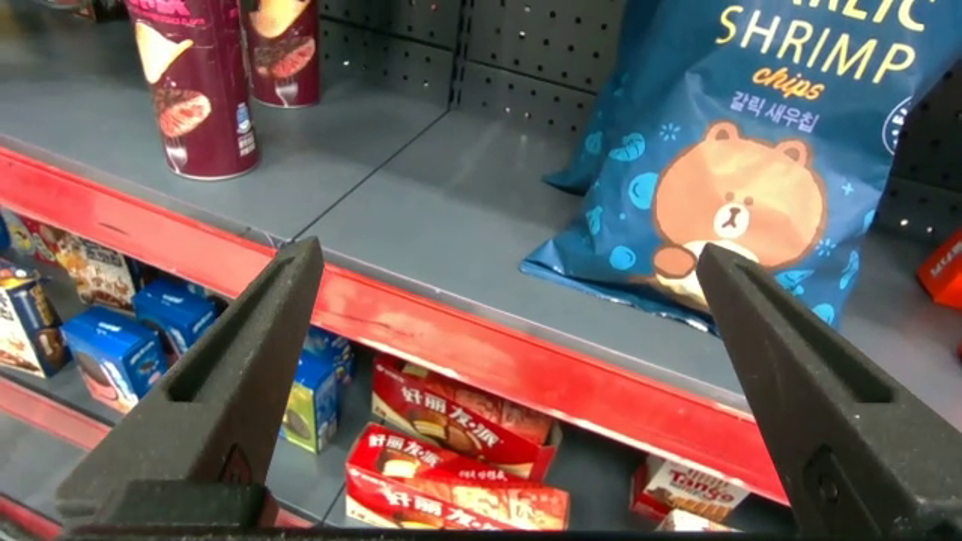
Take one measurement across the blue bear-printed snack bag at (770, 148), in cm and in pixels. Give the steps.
True size ≈ 14.9 cm
Edges: (626, 84), (878, 197)
Apparent size = √((878 − 626)² + (197 − 84)²) = 276 px
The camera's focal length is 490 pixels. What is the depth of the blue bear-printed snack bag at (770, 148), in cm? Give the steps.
Distance = focal length × true size ÷ apparent size = 490 × 14.9 ÷ 276 = 26.5 cm
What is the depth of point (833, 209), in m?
0.259
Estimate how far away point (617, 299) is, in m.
0.318
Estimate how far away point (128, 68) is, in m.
0.480
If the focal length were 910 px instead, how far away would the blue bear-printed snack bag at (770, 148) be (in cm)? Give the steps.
Distance = focal length × true size ÷ apparent size = 910 × 14.9 ÷ 276 = 49.1 cm
